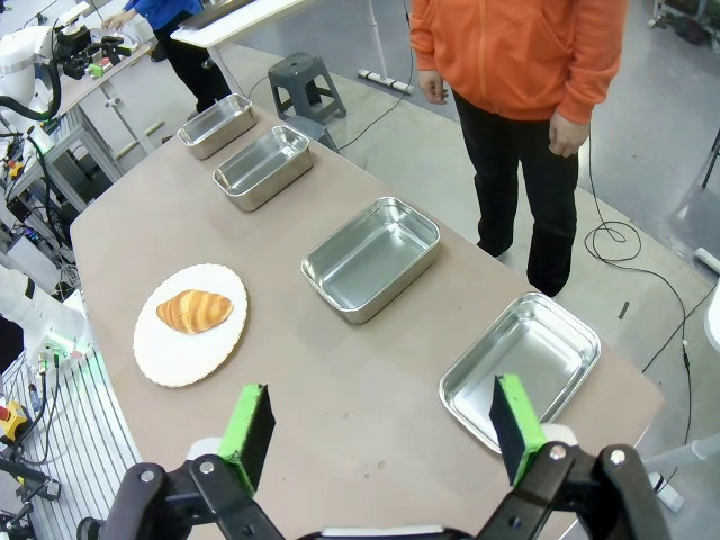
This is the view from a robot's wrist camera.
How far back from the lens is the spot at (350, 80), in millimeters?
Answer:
The spot at (350, 80) sits about 2630 mm away.
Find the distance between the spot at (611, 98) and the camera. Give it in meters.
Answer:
About 1.995 m.
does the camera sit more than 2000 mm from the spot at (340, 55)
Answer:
Yes
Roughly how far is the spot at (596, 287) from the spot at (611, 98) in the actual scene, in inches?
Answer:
That's roughly 56.1 in.
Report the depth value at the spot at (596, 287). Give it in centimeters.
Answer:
141.5 cm or so.
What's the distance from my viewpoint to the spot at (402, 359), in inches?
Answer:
Around 20.6 in.
